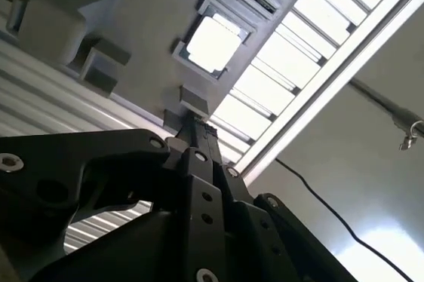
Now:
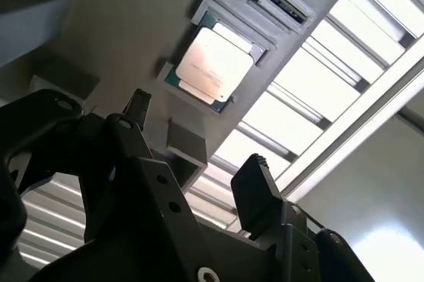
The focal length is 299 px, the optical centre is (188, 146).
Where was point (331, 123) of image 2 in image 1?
[300, 90]
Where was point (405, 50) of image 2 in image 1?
[350, 34]
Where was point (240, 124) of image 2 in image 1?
[232, 90]
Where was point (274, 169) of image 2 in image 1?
[259, 128]
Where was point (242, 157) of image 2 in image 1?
[234, 118]
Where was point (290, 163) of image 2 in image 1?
[271, 122]
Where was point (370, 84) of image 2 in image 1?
[327, 60]
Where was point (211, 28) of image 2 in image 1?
[211, 17]
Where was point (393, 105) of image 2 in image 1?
[345, 77]
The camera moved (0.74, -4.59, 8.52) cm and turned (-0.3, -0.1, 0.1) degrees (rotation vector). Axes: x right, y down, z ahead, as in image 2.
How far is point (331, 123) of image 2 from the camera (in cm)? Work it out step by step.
In image 1: (300, 90)
Lens distortion: small
Corrected for the turn = (300, 90) rotated by (0.3, 0.1, -0.1) degrees = (301, 88)
Disparity in y = 88 - 123 = -35 px
Pixels from centre = 88 - 146 = -58 px
Depth = (focal length * move down - pixels from centre * move ahead) / disparity = (299 * (-4.59) - (-58) * 8.52) / (-35) = (-1372.41 - (-494.16)) / (-35) = -878.25 / (-35) = 25.1 cm
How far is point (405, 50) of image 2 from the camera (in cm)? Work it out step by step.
In image 1: (350, 34)
Lens distortion: small
Corrected for the turn = (350, 34) rotated by (0.3, 0.1, -0.1) degrees = (351, 32)
Disparity in x = 351 - 405 = -54 px
Pixels from centre = 351 - 188 = 163 px
Depth = (focal length * move right - pixels from centre * move ahead) / disparity = (299 * 0.74 - 163 * 8.52) / (-54) = (221.26 - 1388.76) / (-54) = -1167.5 / (-54) = 21.6 cm
